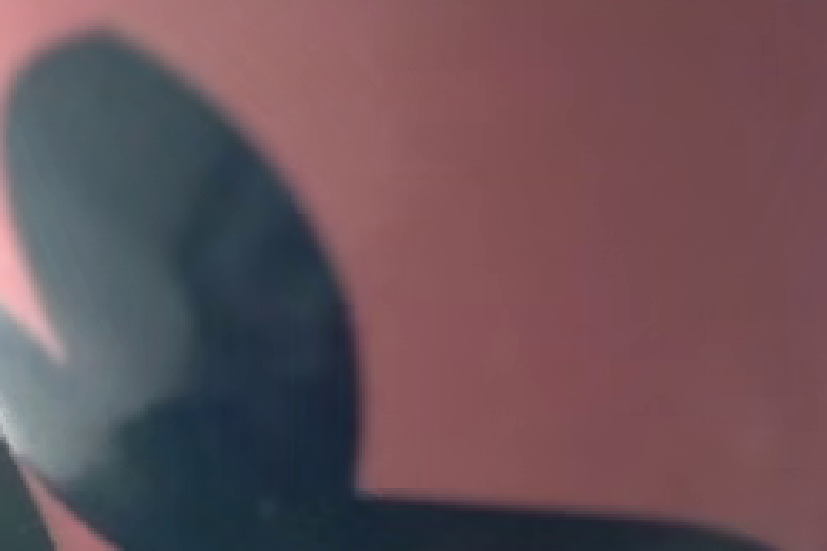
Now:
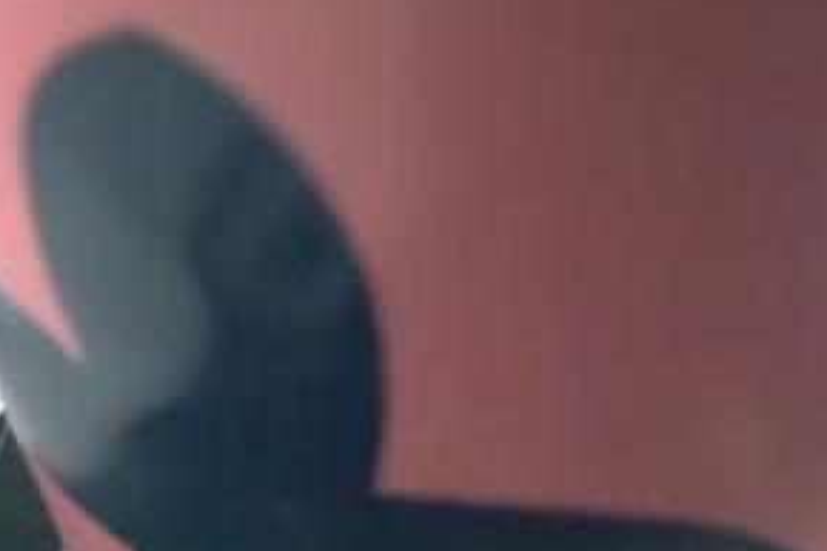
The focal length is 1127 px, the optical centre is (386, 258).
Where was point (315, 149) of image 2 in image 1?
moved
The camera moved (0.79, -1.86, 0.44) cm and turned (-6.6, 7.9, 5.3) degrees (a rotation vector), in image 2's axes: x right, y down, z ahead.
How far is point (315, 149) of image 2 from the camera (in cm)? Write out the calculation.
Same point in image 1: it moved, so can't triangulate
Depth ≈ 4.4 cm
